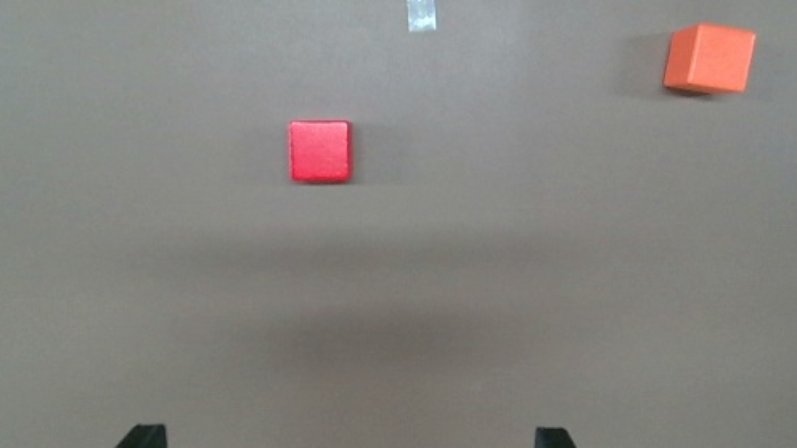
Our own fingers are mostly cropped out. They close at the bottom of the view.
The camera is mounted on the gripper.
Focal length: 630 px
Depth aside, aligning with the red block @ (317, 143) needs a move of 52 mm to the left and 82 mm up.
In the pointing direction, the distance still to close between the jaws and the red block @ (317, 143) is 354 mm.
